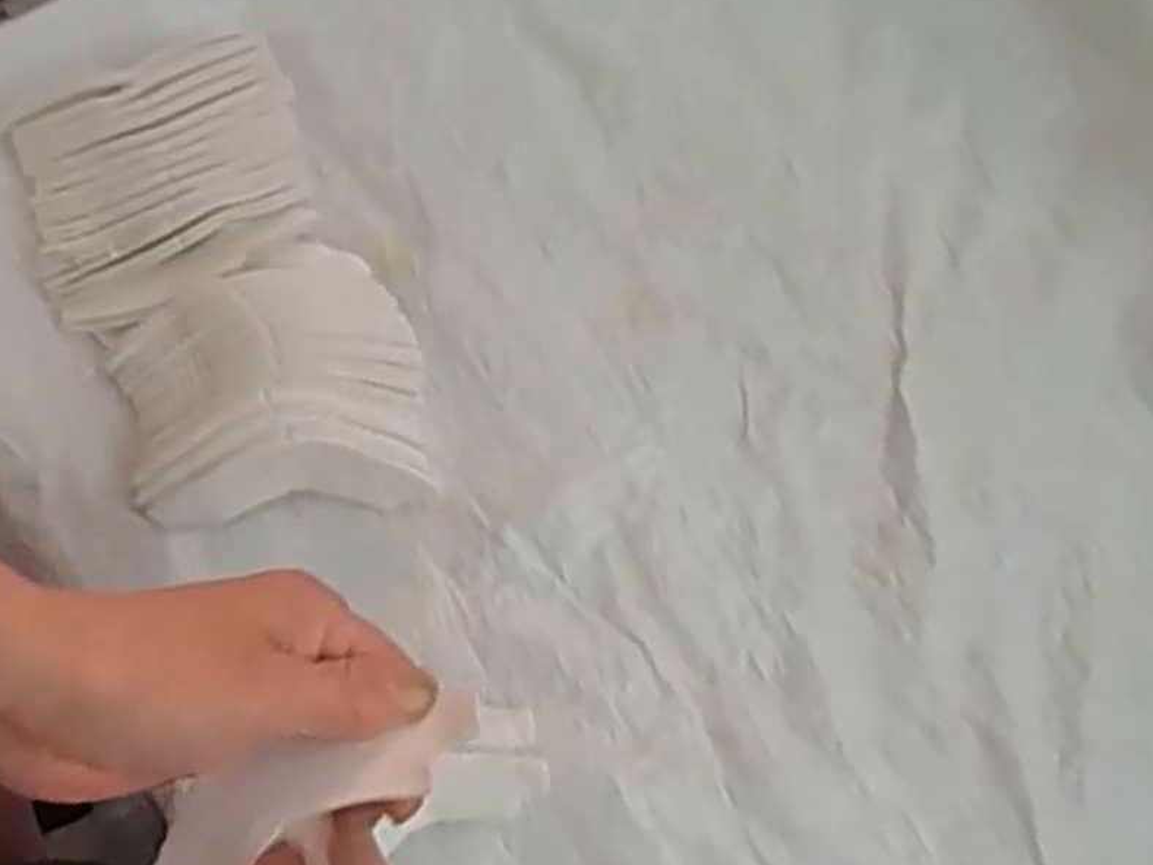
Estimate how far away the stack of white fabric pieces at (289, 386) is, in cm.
47.8
